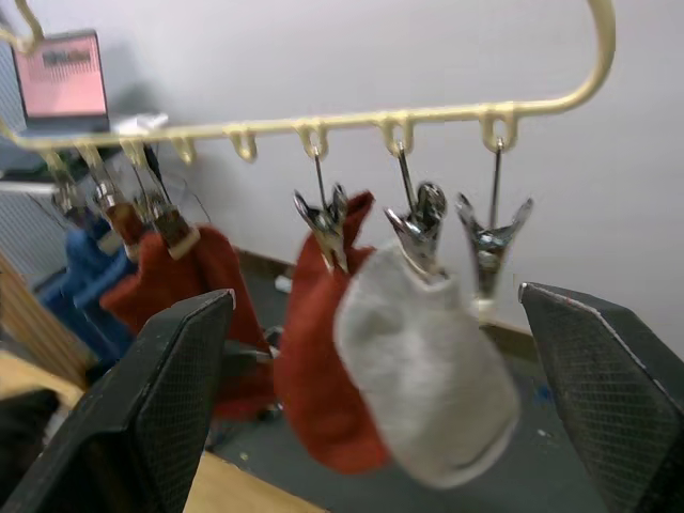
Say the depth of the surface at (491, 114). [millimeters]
around 181 mm

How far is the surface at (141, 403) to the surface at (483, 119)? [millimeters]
around 175 mm

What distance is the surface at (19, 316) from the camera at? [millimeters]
around 475 mm

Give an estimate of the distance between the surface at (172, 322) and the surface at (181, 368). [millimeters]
around 11 mm

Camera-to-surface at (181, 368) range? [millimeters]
around 72 mm

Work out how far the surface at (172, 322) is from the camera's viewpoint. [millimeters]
around 80 mm

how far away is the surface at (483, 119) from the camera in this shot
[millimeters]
around 184 mm

